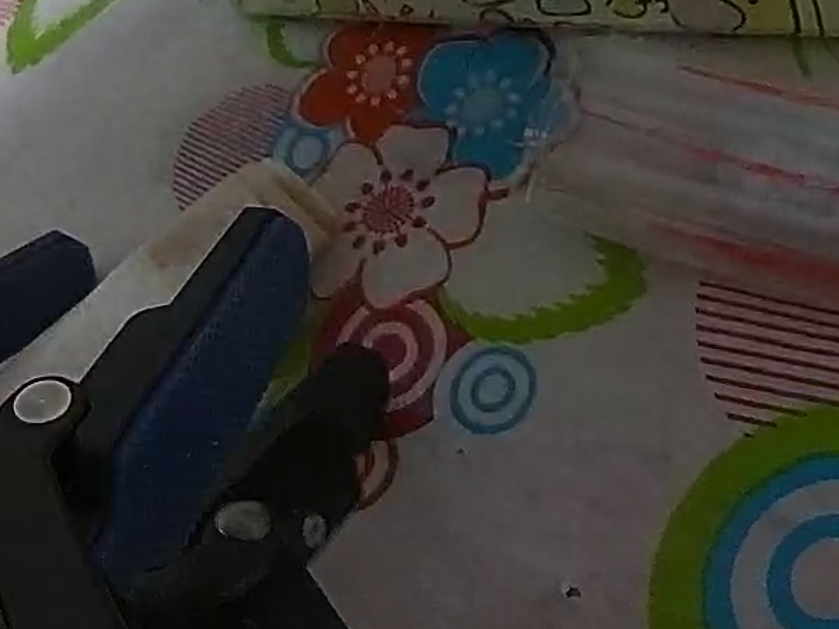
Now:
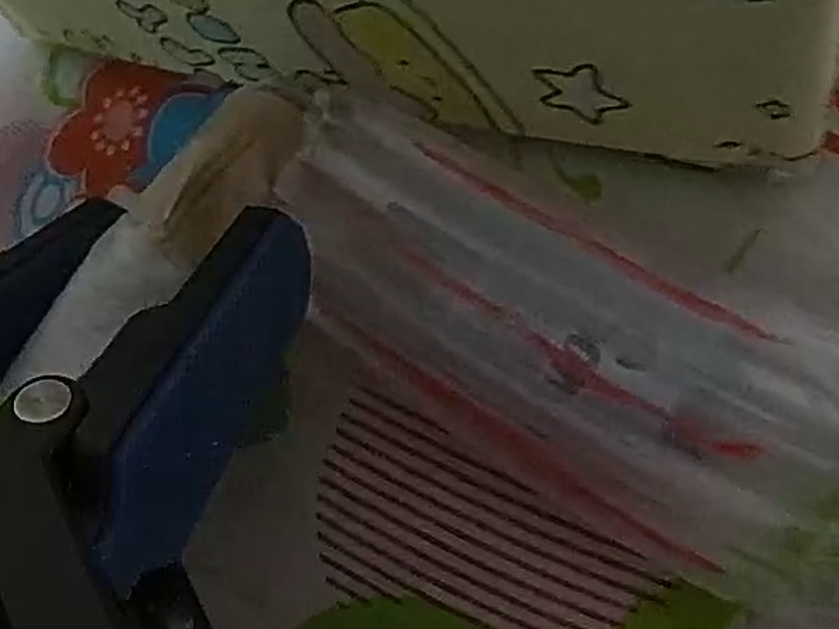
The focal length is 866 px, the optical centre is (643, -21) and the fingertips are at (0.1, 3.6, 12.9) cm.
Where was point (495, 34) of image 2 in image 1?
out of view
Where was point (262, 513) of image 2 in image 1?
[645, 392]
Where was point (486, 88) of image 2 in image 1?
out of view
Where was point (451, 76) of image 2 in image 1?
out of view
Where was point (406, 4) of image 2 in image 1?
out of view
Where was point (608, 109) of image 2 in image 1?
out of view
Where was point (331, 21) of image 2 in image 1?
out of view
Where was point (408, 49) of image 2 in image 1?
out of view
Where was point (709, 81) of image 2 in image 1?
out of view
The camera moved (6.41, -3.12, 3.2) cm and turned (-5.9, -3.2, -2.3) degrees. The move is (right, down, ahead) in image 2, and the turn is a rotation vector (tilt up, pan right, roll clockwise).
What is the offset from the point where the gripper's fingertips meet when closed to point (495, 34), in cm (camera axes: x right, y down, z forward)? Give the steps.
Match in image 1: out of view, so can't triangulate
Depth by eye: about 11.7 cm
Right of the camera = (x - centre x) * depth / focal length = (495 - 643) * 11.7 / 866 = -2.0 cm
Down from the camera = (y - centre y) * depth / focal length = (34 - (-21)) * 11.7 / 866 = 0.7 cm
From the fingertips = (right, down, depth) - fingertips = (-2.0, 0.7, 11.7) - (0.1, 3.6, 12.9) = (-2.1, -2.9, -1.2) cm
Between the fingers? no
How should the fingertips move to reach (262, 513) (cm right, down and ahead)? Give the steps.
Match in image 1: (645, 392)
Lens distortion: too large to triangulate
Depth by eye: about 10.5 cm
Right of the camera: about -5.9 cm
Down from the camera: about 8.2 cm
From the fingertips = (right, down, depth) - fingertips = (-5.9, 8.2, 10.5) - (0.1, 3.6, 12.9) = (-6.0, 4.6, -2.4) cm
Between the fingers? no
